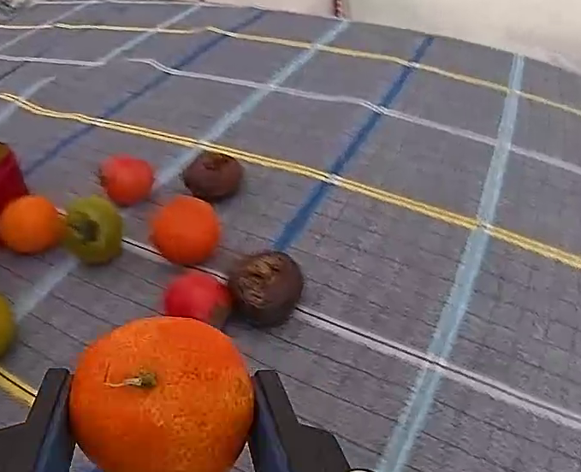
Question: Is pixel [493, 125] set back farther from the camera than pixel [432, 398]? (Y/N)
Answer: Y

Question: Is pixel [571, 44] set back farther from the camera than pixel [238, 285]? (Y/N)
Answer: Y

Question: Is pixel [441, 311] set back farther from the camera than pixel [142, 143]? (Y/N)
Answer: N

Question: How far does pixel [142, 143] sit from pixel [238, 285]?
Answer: 19.0 cm

